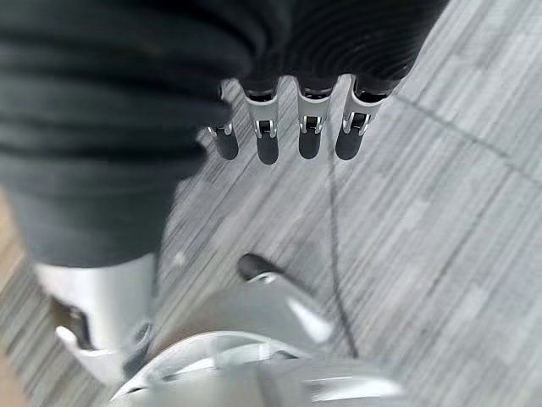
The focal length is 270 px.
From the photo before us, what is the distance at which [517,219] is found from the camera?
0.542 meters

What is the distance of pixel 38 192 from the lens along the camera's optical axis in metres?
0.049

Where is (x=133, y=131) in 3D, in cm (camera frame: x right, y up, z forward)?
(-2.3, 1.6, 5.0)

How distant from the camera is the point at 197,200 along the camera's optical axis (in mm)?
617

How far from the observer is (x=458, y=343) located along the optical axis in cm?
53.8

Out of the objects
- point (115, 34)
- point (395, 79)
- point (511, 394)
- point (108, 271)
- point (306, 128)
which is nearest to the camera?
point (115, 34)

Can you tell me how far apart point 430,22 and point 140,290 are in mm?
112

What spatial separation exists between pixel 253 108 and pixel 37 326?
0.780m

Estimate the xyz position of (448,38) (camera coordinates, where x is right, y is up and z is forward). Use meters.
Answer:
(0.419, 0.386, 0.580)

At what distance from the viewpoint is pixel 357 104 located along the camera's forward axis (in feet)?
0.398

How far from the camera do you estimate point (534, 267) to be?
21.02 inches

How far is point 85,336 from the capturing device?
0.344ft

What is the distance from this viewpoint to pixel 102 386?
0.607 metres

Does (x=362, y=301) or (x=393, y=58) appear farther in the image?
(x=362, y=301)

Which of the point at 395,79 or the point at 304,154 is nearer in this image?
the point at 395,79

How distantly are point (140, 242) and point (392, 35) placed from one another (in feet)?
0.258

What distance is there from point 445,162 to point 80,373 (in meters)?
0.937

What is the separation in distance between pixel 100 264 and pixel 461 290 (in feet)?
2.220

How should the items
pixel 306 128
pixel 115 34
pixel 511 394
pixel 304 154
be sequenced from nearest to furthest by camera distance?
pixel 115 34, pixel 306 128, pixel 304 154, pixel 511 394

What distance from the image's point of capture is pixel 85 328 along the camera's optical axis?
95mm

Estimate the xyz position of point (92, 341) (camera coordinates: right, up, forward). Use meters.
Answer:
(-0.068, -0.052, 0.110)

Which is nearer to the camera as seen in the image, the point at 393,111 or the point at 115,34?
the point at 115,34

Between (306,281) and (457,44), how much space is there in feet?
2.015
